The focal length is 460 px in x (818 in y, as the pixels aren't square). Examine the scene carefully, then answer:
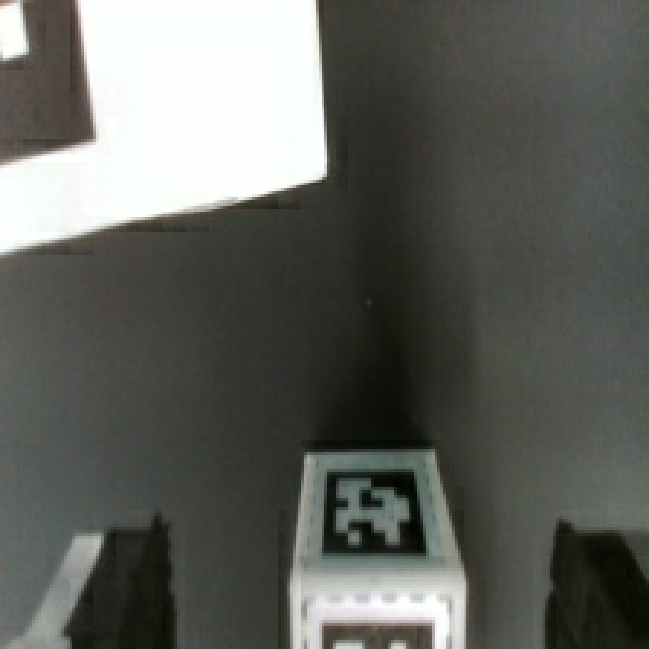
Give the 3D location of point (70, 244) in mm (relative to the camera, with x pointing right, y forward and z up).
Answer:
(-59, 105, 10)

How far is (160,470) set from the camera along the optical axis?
0.112m

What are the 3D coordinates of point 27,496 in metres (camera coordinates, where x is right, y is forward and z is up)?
(-0.075, 0.115, -0.025)

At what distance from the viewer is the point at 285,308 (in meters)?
0.105

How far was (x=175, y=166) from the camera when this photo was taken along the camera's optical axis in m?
0.102

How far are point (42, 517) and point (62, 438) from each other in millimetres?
14

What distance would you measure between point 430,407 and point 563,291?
33mm

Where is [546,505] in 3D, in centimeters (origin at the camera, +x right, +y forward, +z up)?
(5.2, 10.9, -2.5)

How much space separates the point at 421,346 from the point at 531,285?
2.5 cm

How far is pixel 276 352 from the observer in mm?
107

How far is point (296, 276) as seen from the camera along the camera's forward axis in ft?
0.342

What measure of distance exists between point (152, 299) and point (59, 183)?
24 millimetres

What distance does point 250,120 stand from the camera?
99 millimetres

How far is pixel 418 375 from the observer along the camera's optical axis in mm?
106

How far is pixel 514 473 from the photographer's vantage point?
0.356 feet

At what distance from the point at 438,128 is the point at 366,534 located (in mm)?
50

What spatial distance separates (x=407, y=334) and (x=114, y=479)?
0.243 feet

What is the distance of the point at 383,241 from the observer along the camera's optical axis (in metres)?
0.102
